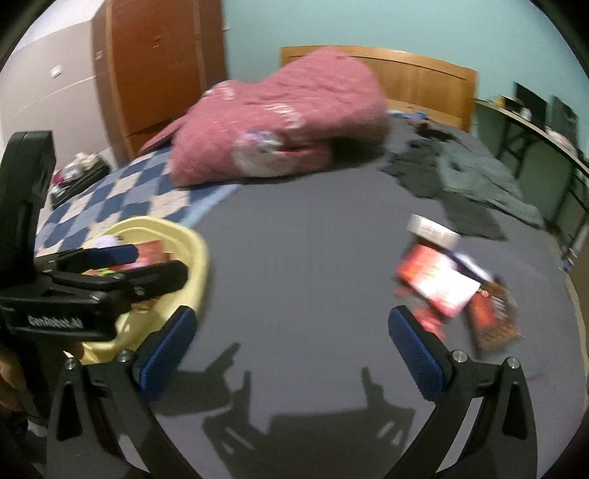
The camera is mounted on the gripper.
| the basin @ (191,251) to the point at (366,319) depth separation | 5.8 cm |
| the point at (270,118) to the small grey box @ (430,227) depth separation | 15.5 cm |
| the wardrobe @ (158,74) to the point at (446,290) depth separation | 79.6 cm |
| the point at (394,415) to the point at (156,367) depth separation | 8.3 cm |
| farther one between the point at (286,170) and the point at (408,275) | The point at (286,170) |
